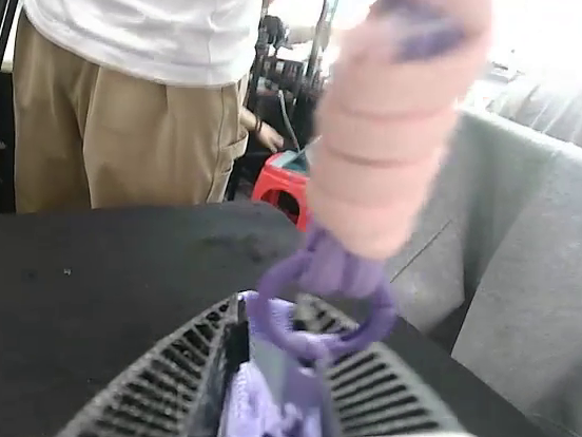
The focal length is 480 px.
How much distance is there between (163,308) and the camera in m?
0.48

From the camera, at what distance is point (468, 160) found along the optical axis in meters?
0.66

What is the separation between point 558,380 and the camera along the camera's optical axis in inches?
24.00

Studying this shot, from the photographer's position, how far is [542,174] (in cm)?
59.8

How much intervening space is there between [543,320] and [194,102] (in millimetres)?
548

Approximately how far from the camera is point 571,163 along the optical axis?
0.58 m

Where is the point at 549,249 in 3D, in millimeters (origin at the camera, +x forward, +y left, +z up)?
(605, -324, -39)

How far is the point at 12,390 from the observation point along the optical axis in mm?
356

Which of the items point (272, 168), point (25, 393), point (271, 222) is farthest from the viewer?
point (272, 168)

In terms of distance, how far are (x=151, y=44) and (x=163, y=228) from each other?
240 millimetres

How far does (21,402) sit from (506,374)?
22.19 inches

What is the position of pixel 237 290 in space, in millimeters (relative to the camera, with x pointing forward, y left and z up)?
(537, 60, -82)

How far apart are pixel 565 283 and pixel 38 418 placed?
589mm

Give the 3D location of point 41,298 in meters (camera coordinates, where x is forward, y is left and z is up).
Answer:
(0.451, 0.238, -0.076)

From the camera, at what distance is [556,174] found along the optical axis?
590mm

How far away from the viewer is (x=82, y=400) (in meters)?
0.36

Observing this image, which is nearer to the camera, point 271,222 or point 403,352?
point 403,352

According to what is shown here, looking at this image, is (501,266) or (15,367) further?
(501,266)

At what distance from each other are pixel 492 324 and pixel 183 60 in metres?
0.55

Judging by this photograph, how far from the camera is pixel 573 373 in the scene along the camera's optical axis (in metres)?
0.60

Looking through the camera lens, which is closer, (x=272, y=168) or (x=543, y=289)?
(x=543, y=289)

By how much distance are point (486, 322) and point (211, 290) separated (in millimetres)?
384

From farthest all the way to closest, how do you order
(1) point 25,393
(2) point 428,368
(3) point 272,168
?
(3) point 272,168 > (2) point 428,368 > (1) point 25,393
